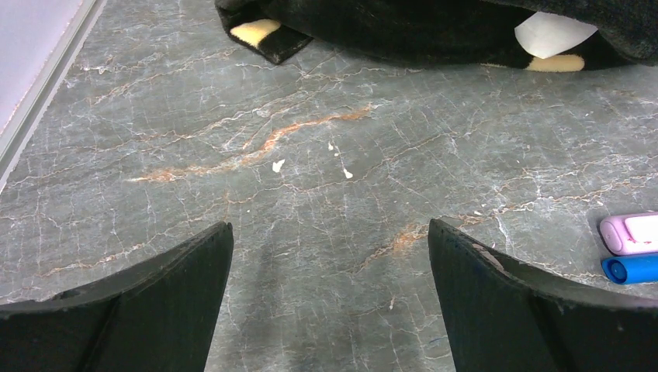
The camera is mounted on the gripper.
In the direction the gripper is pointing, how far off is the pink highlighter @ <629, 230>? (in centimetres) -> 1.7 cm
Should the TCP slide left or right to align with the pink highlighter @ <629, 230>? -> right
